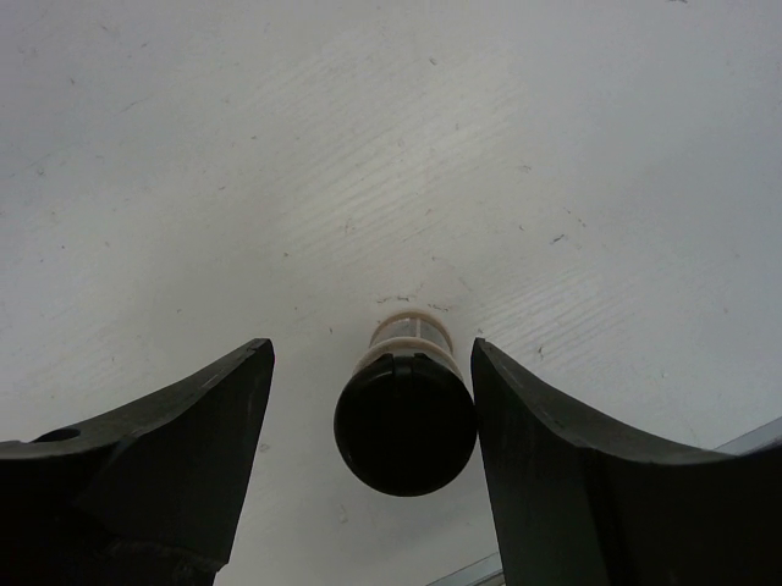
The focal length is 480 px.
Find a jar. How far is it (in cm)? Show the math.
Location: (405, 404)
Endpoints: (352, 377), (475, 439)
Apparent span = sqrt((475 - 352)^2 + (439 - 377)^2) = 138 px
Physical span ≈ 3.8 cm
Depth = focal length * physical span / apparent span = 480 * 3.8 / 138 = 13.2 cm
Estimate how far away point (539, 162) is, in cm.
22.4
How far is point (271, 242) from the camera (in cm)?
23.5
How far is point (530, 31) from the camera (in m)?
0.219
